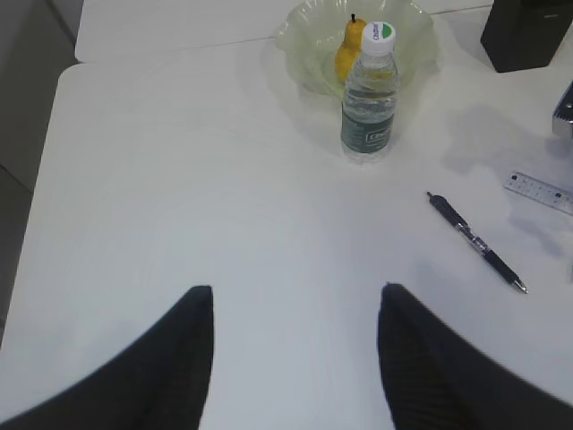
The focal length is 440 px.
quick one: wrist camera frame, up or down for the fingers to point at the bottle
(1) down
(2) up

2

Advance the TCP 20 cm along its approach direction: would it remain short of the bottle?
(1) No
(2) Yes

2

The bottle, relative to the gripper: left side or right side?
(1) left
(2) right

2

